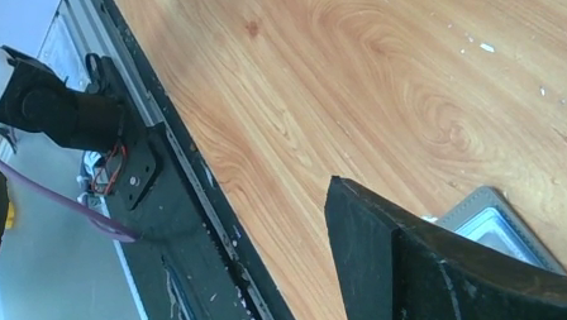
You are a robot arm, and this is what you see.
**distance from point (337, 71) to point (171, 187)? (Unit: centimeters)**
about 20.8 centimeters

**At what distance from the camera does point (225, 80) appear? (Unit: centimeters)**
about 47.0 centimeters

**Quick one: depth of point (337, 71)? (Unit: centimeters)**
about 38.5 centimeters

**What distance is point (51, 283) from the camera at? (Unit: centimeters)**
about 68.0 centimeters

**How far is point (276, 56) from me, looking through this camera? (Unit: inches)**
about 16.9 inches

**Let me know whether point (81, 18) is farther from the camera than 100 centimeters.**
no

